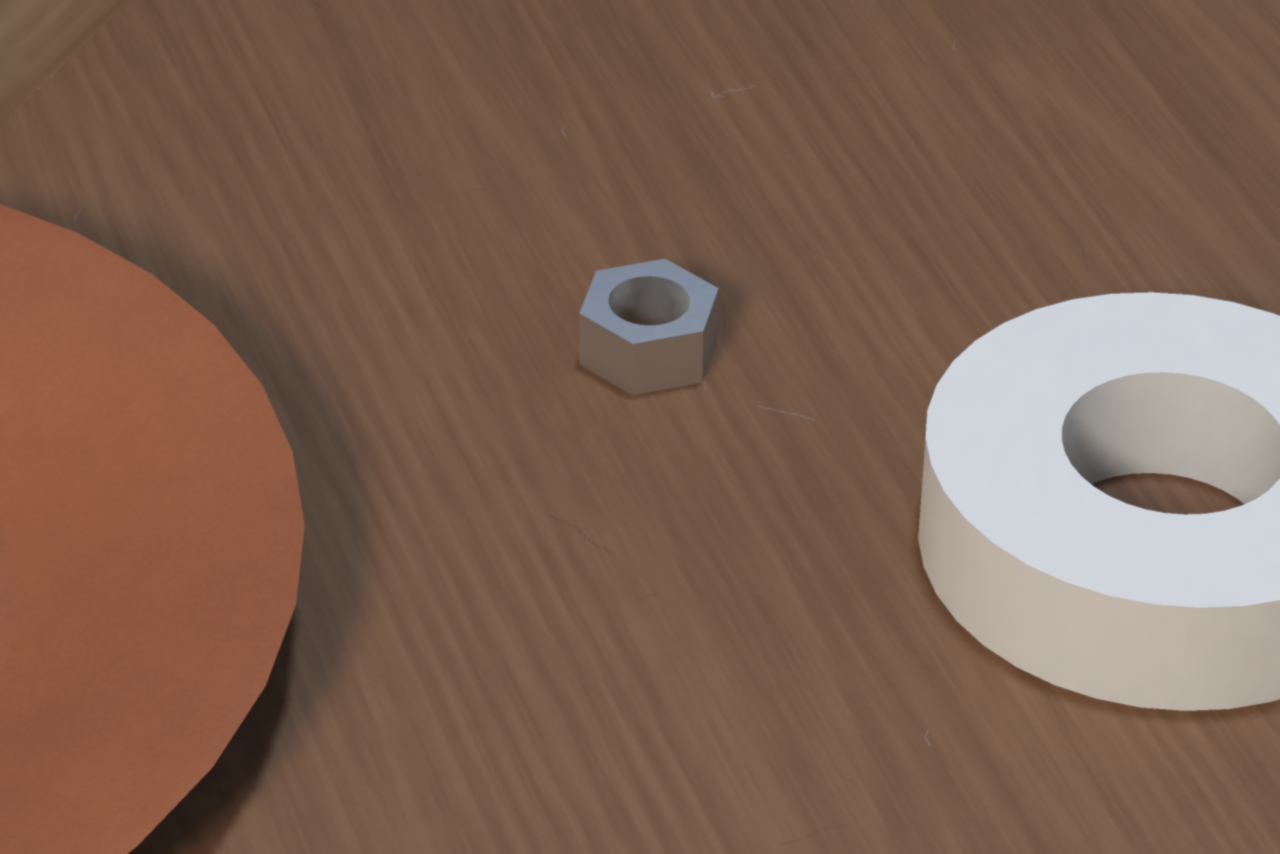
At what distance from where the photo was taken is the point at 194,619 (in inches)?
19.42

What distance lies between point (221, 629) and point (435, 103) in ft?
0.496

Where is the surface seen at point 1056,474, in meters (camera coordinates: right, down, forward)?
(0.058, 0.007, 0.510)

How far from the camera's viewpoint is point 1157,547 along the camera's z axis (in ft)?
1.634

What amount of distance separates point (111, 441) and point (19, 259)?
0.043m

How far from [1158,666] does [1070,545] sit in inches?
0.80

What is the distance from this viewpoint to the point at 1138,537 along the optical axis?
19.67 inches

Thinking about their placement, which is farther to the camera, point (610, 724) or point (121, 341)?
point (121, 341)

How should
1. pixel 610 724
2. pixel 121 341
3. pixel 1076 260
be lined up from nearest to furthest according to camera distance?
pixel 610 724 → pixel 121 341 → pixel 1076 260

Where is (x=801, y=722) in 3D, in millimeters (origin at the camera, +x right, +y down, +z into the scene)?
(22, 40, 498)

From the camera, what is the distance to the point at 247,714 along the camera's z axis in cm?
49.8

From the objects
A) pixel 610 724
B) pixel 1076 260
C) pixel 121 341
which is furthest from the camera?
pixel 1076 260

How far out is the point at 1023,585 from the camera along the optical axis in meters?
0.498

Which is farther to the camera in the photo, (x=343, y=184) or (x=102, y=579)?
(x=343, y=184)

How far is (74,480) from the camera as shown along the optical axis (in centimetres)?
52.3

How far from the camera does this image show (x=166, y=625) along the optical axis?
1.620 feet

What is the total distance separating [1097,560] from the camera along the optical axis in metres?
0.496

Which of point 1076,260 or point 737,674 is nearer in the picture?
point 737,674

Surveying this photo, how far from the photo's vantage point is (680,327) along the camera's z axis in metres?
0.550

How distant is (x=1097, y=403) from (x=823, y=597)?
0.163 ft

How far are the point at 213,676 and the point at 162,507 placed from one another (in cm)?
4.0

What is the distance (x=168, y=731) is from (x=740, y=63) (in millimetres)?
198

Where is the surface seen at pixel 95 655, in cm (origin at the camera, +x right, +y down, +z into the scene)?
(-7.4, 3.1, 49.3)
